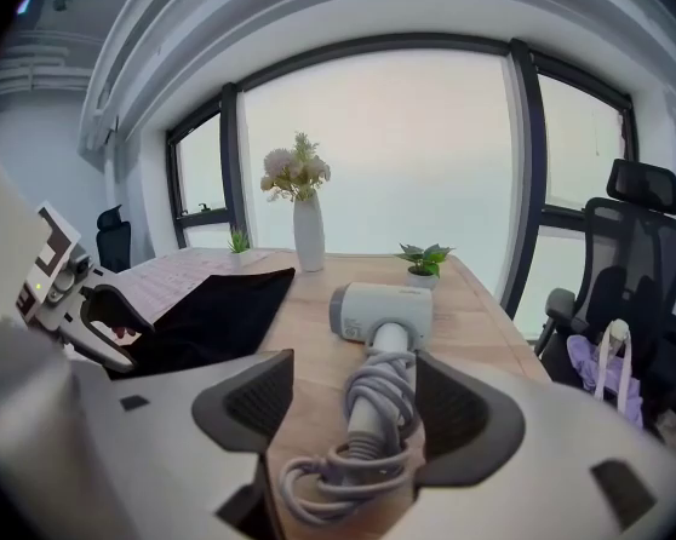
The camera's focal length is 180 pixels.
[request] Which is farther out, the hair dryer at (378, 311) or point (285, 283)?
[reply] Point (285, 283).
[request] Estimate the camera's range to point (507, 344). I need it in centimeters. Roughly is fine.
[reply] 18 centimeters.
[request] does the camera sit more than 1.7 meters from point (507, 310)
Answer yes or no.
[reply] No.
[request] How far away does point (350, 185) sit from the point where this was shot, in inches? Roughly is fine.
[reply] 36 inches.
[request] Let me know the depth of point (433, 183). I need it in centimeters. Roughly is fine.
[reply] 76 centimeters.
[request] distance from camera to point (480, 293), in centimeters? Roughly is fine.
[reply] 30 centimeters.
